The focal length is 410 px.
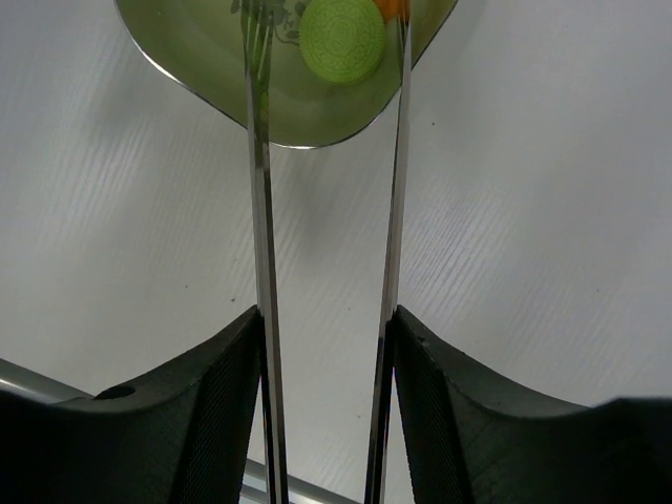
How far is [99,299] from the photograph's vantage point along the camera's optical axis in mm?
251

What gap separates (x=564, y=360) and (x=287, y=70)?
0.24 metres

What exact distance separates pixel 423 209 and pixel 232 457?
178 mm

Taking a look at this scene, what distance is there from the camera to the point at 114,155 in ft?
0.76

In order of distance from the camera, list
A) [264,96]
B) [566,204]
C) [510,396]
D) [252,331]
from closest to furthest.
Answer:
[510,396] < [252,331] < [264,96] < [566,204]

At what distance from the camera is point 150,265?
246mm

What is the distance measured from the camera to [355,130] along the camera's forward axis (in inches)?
7.72

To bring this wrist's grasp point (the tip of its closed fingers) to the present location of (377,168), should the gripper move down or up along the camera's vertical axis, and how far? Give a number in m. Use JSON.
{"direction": "up", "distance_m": 0.069}

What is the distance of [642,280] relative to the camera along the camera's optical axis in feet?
0.82

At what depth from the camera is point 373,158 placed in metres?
0.23

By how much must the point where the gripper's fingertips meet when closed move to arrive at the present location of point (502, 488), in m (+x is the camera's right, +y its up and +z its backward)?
(0.027, -0.012, 0.092)

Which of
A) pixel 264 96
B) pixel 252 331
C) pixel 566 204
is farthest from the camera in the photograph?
pixel 566 204

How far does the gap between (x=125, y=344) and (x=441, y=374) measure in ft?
0.77

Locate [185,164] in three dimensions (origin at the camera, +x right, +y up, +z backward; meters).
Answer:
(-0.085, 0.052, -0.232)

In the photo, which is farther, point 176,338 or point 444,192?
point 176,338

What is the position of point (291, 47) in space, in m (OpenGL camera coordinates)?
(-0.023, 0.109, -0.215)

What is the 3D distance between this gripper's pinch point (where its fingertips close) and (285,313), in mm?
109

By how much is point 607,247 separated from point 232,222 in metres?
0.22

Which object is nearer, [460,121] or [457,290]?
[460,121]

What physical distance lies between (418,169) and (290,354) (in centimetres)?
13.7

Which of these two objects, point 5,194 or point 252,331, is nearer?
point 252,331

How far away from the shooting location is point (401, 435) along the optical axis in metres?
0.28

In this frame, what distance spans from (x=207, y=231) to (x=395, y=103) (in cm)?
12.9

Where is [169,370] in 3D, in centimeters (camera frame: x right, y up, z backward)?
(-3.6, -2.5, -9.0)

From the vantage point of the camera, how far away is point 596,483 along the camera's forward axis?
3.8cm

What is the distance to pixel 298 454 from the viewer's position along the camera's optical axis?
279 millimetres

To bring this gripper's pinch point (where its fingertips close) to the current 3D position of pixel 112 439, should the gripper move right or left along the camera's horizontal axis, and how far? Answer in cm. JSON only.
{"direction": "left", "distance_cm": 2.2}
